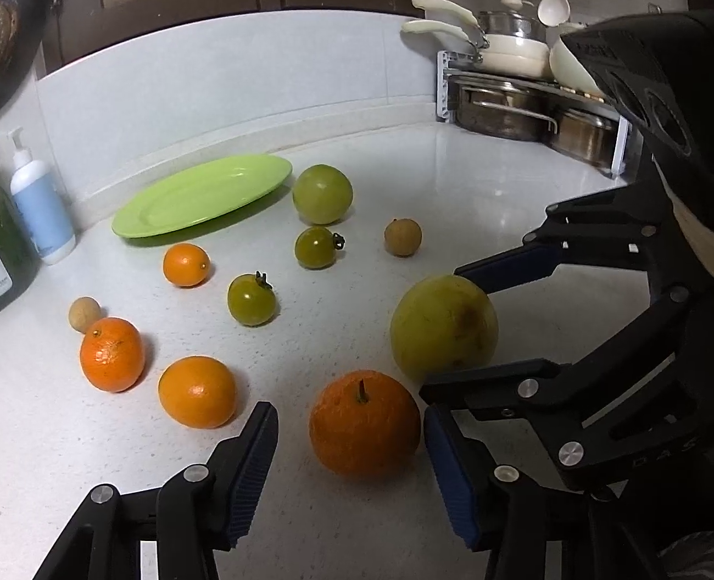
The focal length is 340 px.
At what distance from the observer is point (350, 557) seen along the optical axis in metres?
0.091

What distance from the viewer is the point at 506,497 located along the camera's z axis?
5.9 cm

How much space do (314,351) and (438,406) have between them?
8.1 cm

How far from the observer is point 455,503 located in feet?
0.232

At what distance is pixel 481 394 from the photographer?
0.344ft

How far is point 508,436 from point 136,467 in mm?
170

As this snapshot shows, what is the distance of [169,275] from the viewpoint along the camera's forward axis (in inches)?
8.28

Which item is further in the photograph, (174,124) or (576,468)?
(174,124)

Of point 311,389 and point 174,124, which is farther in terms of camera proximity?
point 174,124

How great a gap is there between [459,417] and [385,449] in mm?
51

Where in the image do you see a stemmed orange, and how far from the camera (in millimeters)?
(364, 424), 100 millimeters

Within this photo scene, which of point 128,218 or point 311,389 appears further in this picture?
point 128,218

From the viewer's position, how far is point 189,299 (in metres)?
0.213

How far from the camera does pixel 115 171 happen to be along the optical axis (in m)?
0.374

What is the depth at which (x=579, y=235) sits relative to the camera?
0.122m

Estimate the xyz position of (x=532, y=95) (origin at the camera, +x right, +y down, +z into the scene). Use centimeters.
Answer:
(32.8, -37.6, 49.7)

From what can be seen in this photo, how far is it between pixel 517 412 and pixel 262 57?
556 millimetres

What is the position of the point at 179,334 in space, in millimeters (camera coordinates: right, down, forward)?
(-109, 25, 186)
